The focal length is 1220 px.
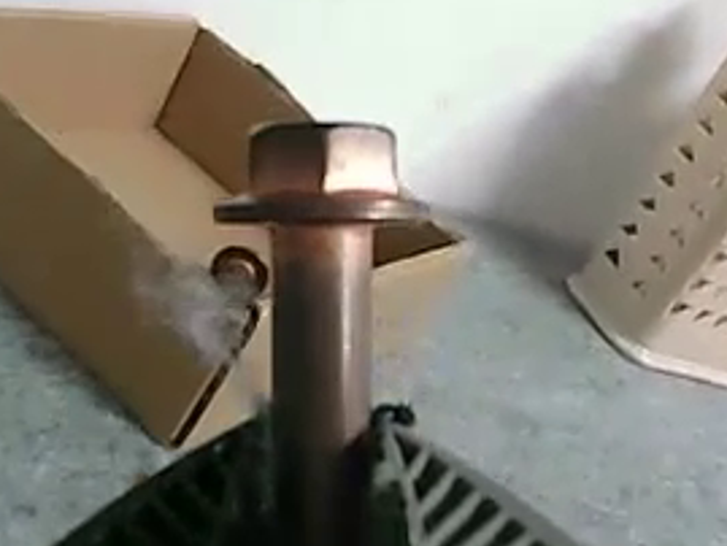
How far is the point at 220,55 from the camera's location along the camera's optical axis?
0.505 meters

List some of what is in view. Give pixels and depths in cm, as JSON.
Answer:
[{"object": "box", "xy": [44, 193], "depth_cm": 35.7}]

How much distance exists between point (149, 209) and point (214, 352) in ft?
0.472

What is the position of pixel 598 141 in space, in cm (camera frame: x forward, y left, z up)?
(66.5, -12.9, 7.2)

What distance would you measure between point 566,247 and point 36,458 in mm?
444

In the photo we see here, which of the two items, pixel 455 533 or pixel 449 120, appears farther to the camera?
pixel 449 120

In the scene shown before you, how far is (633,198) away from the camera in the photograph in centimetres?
60.8

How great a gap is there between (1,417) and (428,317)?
199mm

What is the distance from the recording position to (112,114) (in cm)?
49.5

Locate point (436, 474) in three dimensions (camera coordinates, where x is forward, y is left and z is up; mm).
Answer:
(112, -7, -18)

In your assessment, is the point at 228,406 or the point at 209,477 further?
the point at 228,406

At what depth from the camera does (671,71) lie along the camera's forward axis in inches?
25.90

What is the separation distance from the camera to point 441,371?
49.0cm

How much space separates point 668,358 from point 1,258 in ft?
1.162

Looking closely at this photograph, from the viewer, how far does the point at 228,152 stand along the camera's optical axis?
1.671ft

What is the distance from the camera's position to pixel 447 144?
24.33 inches

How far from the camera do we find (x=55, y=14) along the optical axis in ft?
1.421

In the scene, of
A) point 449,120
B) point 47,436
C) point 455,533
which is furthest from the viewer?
point 449,120
